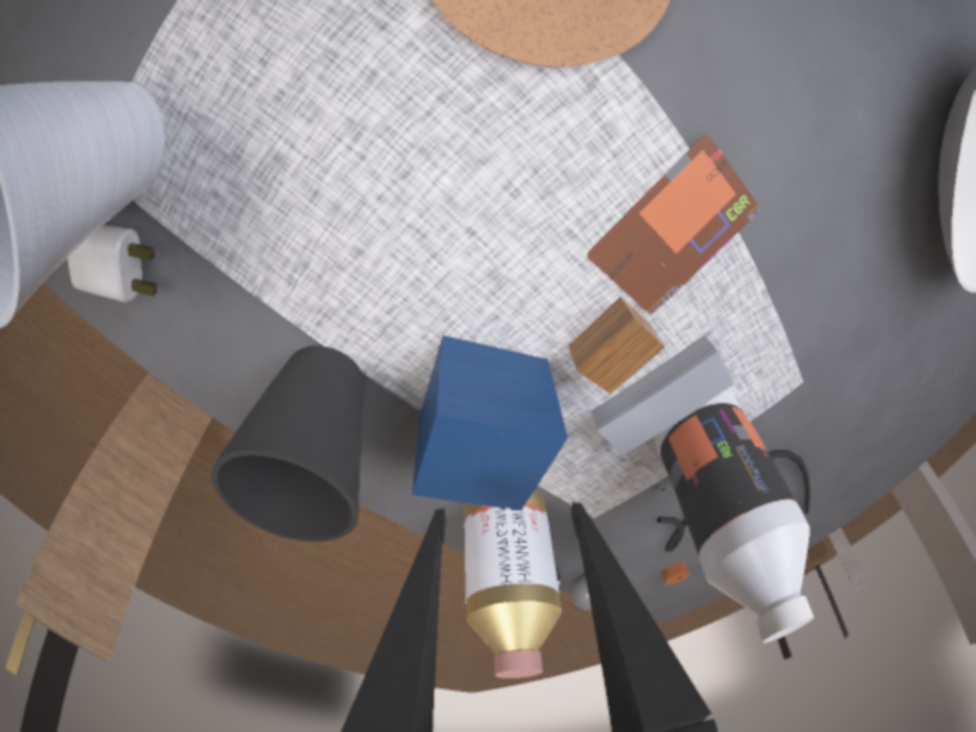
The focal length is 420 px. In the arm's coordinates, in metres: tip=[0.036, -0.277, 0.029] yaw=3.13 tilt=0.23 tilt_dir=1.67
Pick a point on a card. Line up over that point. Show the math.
Card: pixel (676, 226)
Going straight down, the gripper lands at: (503, 457)
Error right in the picture ≈ 0.090 m
Error up in the picture ≈ 0.088 m
Picture right, in the arm's axes = (cos(yaw), sin(yaw)) = (cos(3.13), sin(3.13)) = (-1.000, 0.012)
Picture up, in the arm's axes = (-sin(yaw), cos(yaw)) = (-0.012, -1.000)
Move = error right × picture right + error up × picture up = 0.090 × (-1.000, 0.012) + 0.088 × (-0.012, -1.000) = (-0.091, -0.087) m
Target = tip + move = (0.036, -0.277) + (-0.091, -0.087) = (-0.055, -0.364) m
Length of the move = √((-0.091)² + (-0.087)²) = 0.126 m
Lined up before moving (within 0.02 m)? 0.126 ≥ 0.02, so no
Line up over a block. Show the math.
Block: pixel (615, 346)
Going straight down, the gripper lands at: (503, 457)
Error right in the picture ≈ 0.058 m
Error up in the picture ≈ 0.033 m
Picture right, in the arm's axes = (cos(yaw), sin(yaw)) = (cos(3.13), sin(3.13)) = (-1.000, 0.012)
Picture up, in the arm's axes = (-sin(yaw), cos(yaw)) = (-0.012, -1.000)
Move = error right × picture right + error up × picture up = 0.058 × (-1.000, 0.012) + 0.033 × (-0.012, -1.000) = (-0.058, -0.032) m
Target = tip + move = (0.036, -0.277) + (-0.058, -0.032) = (-0.022, -0.309) m
Length of the move = √((-0.058)² + (-0.032)²) = 0.066 m
Lined up before moving (within 0.02 m)? 0.066 ≥ 0.02, so no
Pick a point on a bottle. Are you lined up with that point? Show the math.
Bottle: pixel (511, 583)
Going straight down, the gripper lands at: (503, 457)
Error right in the picture ≈ 0.003 m
Error up in the picture ≈ -0.105 m
Picture right, in the arm's axes = (cos(yaw), sin(yaw)) = (cos(3.13), sin(3.13)) = (-1.000, 0.012)
Picture up, in the arm's axes = (-sin(yaw), cos(yaw)) = (-0.012, -1.000)
Move = error right × picture right + error up × picture up = 0.003 × (-1.000, 0.012) + (-0.105) × (-0.012, -1.000) = (-0.002, 0.105) m
Target = tip + move = (0.036, -0.277) + (-0.002, 0.105) = (0.034, -0.172) m
Length of the move = √((-0.002)² + 0.105²) = 0.105 m
Lined up (within 0.02 m)? 0.105 ≥ 0.02, so no
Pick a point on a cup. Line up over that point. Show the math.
Cup: pixel (305, 435)
Going straight down, the gripper lands at: (503, 457)
Error right in the picture ≈ -0.082 m
Error up in the picture ≈ 0.031 m
Picture right, in the arm's axes = (cos(yaw), sin(yaw)) = (cos(3.13), sin(3.13)) = (-1.000, 0.012)
Picture up, in the arm's axes = (-sin(yaw), cos(yaw)) = (-0.012, -1.000)
Move = error right × picture right + error up × picture up = -0.082 × (-1.000, 0.012) + 0.031 × (-0.012, -1.000) = (0.082, -0.032) m
Target = tip + move = (0.036, -0.277) + (0.082, -0.032) = (0.118, -0.309) m
Length of the move = √(0.082² + (-0.032)²) = 0.088 m
Lined up before moving (within 0.02 m)? 0.088 ≥ 0.02, so no
